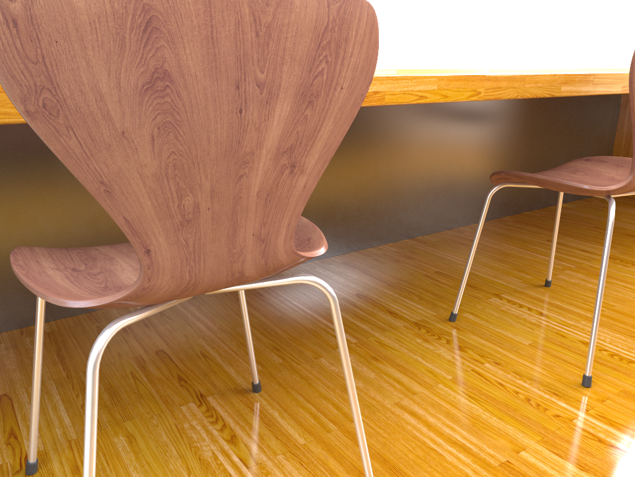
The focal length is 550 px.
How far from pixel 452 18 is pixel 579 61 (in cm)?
189

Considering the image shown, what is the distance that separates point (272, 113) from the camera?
0.56m

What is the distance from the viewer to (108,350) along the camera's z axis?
1251mm

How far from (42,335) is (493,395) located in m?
0.82

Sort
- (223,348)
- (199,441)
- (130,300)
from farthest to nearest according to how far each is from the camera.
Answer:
(223,348)
(199,441)
(130,300)

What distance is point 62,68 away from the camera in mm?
447

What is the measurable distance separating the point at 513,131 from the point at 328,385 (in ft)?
5.12

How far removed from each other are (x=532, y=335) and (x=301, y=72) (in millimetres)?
1014

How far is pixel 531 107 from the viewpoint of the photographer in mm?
2277

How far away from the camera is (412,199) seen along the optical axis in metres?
2.02

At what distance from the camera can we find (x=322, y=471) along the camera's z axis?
2.89 feet

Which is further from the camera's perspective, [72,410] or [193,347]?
[193,347]

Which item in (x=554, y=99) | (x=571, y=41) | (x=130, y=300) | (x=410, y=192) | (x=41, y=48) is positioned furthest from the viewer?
(x=571, y=41)

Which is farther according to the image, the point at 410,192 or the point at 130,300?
the point at 410,192

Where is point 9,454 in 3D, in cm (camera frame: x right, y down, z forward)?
(-51, 36, 92)

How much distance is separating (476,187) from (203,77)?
6.10 ft

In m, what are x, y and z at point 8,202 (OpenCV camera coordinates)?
(-0.71, -0.08, 1.27)

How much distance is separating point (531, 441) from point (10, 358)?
3.57ft

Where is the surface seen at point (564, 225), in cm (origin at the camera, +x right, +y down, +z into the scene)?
(101, -5, 225)

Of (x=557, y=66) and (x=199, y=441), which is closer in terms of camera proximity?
(x=199, y=441)

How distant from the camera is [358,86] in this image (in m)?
0.63

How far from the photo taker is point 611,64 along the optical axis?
3590mm

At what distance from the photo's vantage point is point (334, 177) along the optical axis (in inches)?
70.4
